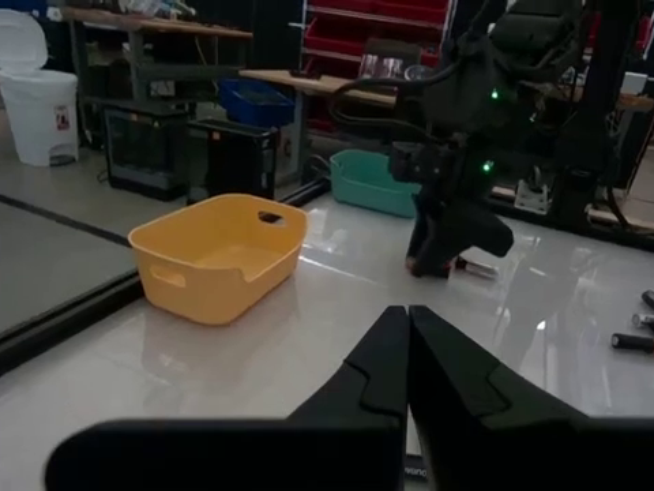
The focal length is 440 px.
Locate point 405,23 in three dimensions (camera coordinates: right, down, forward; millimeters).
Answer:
(616, -1734, 3417)

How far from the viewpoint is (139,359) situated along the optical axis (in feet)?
1.04

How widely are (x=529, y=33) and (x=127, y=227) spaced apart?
2.41m

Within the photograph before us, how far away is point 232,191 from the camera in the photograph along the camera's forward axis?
2633 mm

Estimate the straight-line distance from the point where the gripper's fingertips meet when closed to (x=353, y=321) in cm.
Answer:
28.0

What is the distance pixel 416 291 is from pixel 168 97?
12.501 feet

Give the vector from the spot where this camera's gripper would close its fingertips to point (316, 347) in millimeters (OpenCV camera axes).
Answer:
(-27, 60, 240)

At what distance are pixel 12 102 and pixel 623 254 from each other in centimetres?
355.7

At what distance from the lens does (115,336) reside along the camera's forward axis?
1.106ft

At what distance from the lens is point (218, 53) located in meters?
3.87

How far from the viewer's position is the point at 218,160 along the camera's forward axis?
8.472 feet

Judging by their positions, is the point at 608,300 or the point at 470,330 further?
the point at 608,300

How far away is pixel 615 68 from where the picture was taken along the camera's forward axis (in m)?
0.53

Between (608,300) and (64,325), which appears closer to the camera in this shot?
(64,325)

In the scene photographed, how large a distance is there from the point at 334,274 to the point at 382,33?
3.57 metres

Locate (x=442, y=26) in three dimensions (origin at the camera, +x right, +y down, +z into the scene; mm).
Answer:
(895, -1697, 3360)

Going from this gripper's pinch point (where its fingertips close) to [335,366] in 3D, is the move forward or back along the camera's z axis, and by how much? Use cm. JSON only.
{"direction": "forward", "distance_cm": 22.1}

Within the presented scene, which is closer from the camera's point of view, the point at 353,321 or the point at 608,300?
the point at 353,321

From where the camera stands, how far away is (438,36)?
11.135ft

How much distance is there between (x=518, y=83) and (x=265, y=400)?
12.82 inches

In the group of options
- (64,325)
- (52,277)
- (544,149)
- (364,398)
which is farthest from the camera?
(52,277)

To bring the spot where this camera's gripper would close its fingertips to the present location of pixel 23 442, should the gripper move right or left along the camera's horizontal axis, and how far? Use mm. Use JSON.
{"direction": "left", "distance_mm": 183}

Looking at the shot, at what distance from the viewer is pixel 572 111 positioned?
59.4 centimetres

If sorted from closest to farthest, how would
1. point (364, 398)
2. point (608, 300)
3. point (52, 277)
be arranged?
point (364, 398), point (608, 300), point (52, 277)

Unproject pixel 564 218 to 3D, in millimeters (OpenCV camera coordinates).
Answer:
(366, -41, 649)

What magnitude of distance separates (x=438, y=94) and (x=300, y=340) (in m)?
0.23

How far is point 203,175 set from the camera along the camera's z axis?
273.7 centimetres
